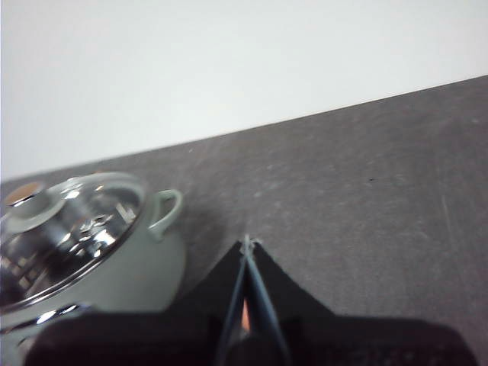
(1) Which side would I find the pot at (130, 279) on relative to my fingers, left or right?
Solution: left
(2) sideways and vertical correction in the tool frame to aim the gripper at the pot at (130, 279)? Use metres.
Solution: 0.125 left, 0.156 down
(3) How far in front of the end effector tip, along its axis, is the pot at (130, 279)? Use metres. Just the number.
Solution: 0.187
